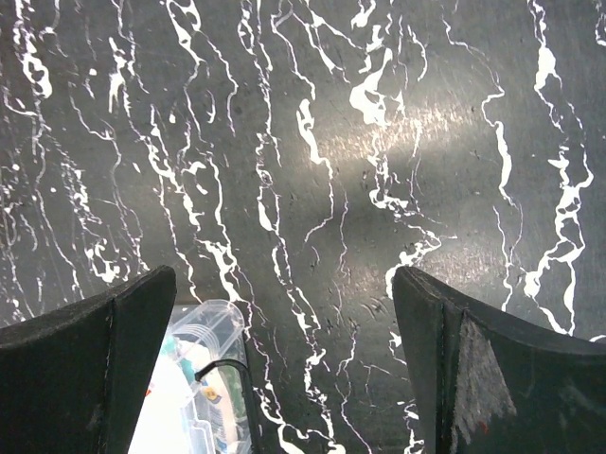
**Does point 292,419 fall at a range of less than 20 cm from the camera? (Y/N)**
N

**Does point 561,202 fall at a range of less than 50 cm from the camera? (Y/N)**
Y

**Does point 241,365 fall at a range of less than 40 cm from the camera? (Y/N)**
Y

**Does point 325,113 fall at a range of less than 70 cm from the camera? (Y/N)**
Y

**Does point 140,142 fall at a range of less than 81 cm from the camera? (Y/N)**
Y

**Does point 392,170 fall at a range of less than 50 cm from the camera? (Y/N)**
Y

